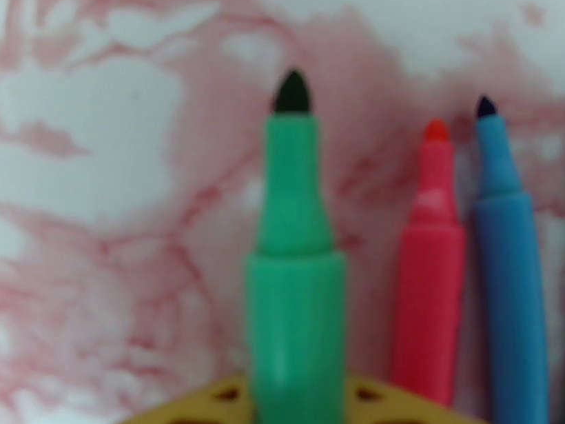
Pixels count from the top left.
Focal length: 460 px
Quick one: lateral offset from the jaws to the uncapped green pen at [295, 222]? Use millimeters. No need to be exact. Reply in plain English.
Around 3 millimetres left.
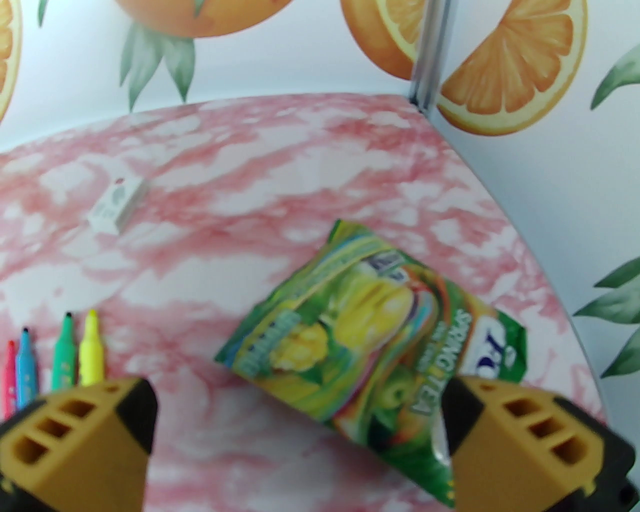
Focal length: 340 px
Quick one: lateral offset from the jaws to the green-yellow snack pouch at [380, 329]? Use millimeters. No need to be exact. Reply in plain English.
Around 38 millimetres right.
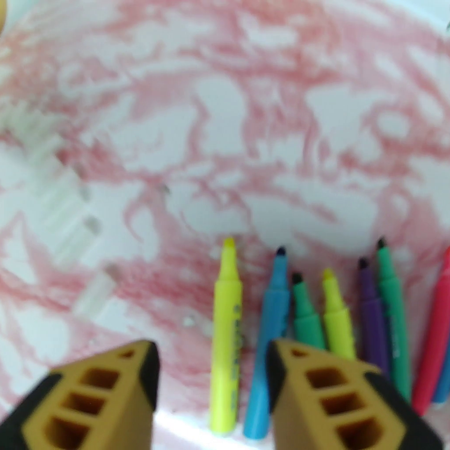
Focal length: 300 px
Quick one: lateral offset from the jaws to the pens? Use millimeters. No need to be exact. Reply in plain English.
Around 88 millimetres right.
